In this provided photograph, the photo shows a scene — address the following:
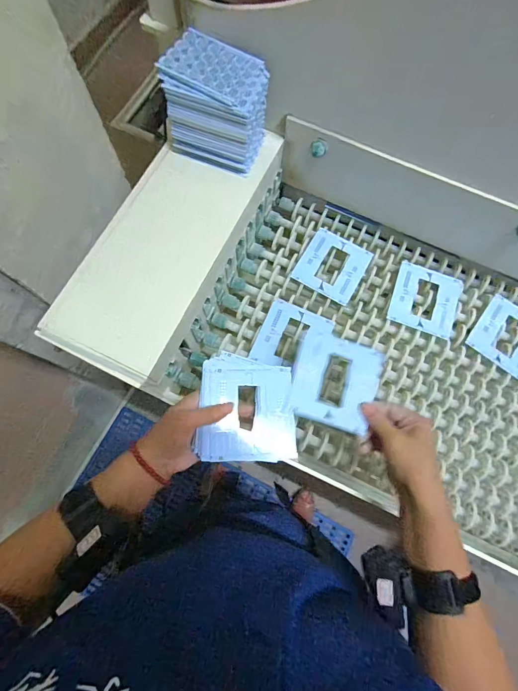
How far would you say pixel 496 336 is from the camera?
53.4cm

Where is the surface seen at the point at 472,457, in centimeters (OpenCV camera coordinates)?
(30.7, 16.0, 49.2)

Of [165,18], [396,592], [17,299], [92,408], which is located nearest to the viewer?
[396,592]

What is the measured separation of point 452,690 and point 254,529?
9.29 inches

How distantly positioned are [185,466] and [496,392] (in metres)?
0.467

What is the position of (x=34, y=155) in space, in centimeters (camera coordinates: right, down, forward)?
(-38.6, -32.6, 58.6)

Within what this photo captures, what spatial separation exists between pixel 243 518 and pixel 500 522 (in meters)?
0.357

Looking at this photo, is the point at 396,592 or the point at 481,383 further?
the point at 481,383

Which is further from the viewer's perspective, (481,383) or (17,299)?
(17,299)

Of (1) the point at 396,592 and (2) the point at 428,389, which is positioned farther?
(2) the point at 428,389

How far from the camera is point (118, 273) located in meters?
0.444

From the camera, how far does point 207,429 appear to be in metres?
0.398

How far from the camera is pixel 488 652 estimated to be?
0.327 m

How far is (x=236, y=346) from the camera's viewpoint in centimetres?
52.9

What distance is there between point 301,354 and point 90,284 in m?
0.285

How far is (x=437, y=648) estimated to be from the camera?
13.49 inches

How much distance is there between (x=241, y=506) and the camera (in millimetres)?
437

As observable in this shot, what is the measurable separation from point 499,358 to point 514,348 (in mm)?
36

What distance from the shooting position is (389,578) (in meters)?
0.355

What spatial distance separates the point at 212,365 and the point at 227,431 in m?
0.080

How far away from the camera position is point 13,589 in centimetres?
31.9

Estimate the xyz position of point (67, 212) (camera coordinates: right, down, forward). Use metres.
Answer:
(-0.386, -0.268, 0.690)

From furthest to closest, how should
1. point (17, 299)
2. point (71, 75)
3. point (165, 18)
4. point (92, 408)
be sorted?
1. point (92, 408)
2. point (17, 299)
3. point (71, 75)
4. point (165, 18)
